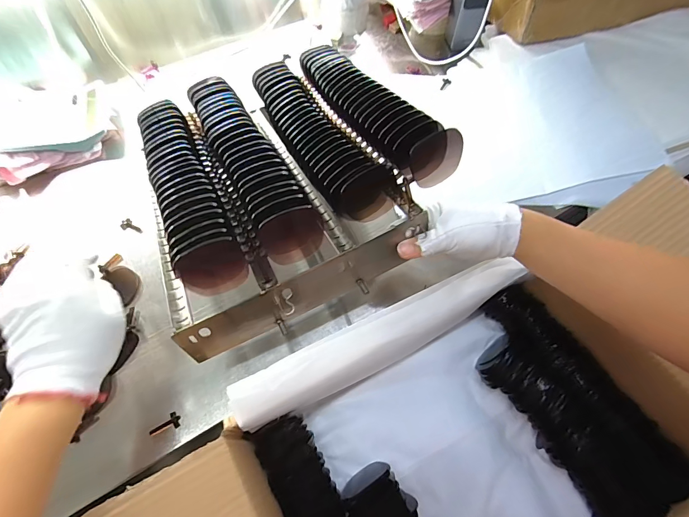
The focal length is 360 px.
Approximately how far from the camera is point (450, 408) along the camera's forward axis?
1.489 feet

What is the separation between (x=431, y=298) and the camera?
1.290 ft

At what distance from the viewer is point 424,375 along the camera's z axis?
18.44 inches

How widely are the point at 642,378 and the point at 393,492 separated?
30.6 cm

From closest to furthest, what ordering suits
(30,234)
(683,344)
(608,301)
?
(683,344), (608,301), (30,234)

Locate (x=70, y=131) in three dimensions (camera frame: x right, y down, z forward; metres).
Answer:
(-0.416, -0.193, 0.553)

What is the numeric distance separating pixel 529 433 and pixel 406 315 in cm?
22.3

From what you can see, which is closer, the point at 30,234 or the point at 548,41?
the point at 30,234

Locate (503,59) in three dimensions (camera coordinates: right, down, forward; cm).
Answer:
(28.5, -35.7, 65.2)

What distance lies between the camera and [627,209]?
1.304ft

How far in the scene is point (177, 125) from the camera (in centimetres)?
41.6

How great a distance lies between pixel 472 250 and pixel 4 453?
0.383 meters

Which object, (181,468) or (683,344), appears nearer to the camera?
(683,344)

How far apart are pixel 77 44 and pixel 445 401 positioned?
81.8 centimetres

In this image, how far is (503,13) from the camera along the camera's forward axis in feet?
2.191

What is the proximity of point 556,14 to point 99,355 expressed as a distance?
2.691ft

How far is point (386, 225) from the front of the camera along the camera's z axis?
0.354m

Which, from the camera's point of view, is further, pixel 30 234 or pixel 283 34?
pixel 283 34

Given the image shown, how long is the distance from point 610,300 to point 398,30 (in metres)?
0.628

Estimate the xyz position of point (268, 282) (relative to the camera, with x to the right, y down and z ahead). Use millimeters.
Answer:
(-65, 21, 312)

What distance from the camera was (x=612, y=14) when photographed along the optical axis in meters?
0.668

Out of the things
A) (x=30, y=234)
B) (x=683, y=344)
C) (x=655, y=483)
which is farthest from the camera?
(x=30, y=234)

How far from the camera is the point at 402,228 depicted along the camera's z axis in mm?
352
